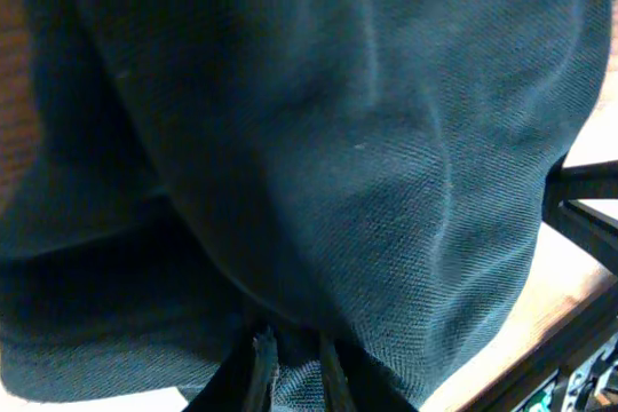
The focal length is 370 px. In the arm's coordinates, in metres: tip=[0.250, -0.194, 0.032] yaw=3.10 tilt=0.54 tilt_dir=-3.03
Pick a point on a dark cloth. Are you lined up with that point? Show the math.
Dark cloth: at (302, 148)
Going straight down, the gripper lands at: (273, 312)
Offset right in the image ≈ 0.012 m
Offset up in the image ≈ 0.045 m
Image right, in the arm's axes = (cos(yaw), sin(yaw)) = (cos(3.10), sin(3.10)) = (-0.999, 0.042)
Image up, in the arm's axes = (-sin(yaw), cos(yaw)) = (-0.042, -0.999)
Move = offset right · image right + offset up · image up = 0.012 · (-0.999, 0.042) + 0.045 · (-0.042, -0.999) = (-0.014, -0.044) m
Target = tip + move = (0.250, -0.194) + (-0.014, -0.044) = (0.236, -0.238) m
Distance to move = √((-0.014)² + (-0.044)²) = 0.046 m
Lined up (within 0.02 m)? 0.046 ≥ 0.02, so no
